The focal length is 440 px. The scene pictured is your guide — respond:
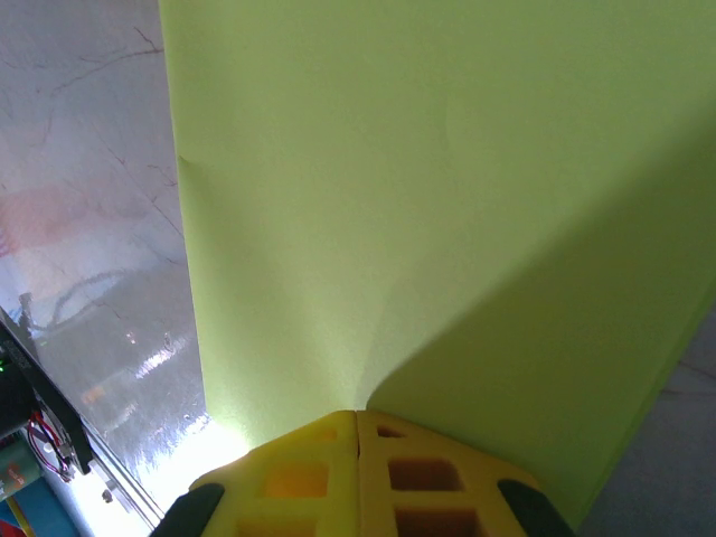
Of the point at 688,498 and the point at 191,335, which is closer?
the point at 688,498

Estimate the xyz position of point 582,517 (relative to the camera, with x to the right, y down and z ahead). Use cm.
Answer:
(3.5, 3.7, 6.6)

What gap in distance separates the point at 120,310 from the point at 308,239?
12.0 cm

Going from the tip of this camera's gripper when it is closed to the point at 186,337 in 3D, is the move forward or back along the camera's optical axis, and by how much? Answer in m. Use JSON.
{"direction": "forward", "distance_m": 0.043}

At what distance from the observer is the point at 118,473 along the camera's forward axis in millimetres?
308

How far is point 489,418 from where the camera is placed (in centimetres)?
7.0

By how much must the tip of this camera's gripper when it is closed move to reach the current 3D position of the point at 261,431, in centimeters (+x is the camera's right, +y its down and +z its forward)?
(-2.8, 1.1, 3.2)

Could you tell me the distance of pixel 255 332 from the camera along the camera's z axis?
106mm

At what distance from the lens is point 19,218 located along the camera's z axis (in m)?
0.212

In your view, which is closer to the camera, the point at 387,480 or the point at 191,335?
the point at 387,480

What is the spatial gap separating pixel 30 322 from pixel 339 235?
314 millimetres

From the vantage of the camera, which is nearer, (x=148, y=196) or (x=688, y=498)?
(x=688, y=498)

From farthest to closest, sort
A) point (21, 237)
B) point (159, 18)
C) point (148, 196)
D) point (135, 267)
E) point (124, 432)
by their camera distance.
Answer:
point (124, 432), point (21, 237), point (135, 267), point (148, 196), point (159, 18)

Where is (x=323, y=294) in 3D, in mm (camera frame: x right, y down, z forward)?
(-6, 5, 85)

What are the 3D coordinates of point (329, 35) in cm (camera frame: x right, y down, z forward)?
(-0.3, -3.3, 6.2)

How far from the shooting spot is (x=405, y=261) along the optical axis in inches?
2.71

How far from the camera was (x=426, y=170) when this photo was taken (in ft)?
0.198

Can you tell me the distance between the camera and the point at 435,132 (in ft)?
0.188

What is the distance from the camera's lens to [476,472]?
0.065 meters

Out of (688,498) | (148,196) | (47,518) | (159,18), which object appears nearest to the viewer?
(688,498)

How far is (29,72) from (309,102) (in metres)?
0.120

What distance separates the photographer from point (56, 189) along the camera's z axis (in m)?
0.161

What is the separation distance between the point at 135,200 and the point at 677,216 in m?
0.122

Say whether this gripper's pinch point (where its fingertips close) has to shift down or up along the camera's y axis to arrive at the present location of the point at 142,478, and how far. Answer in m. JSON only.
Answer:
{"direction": "down", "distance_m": 0.089}

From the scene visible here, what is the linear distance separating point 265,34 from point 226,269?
0.175 ft

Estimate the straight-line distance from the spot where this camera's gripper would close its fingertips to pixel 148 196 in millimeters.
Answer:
82

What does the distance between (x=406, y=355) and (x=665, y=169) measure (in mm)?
47
